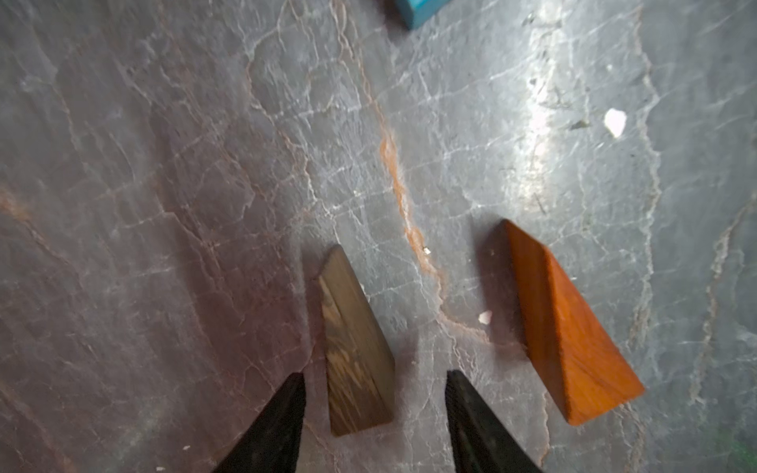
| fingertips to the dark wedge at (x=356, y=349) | 17 mm |
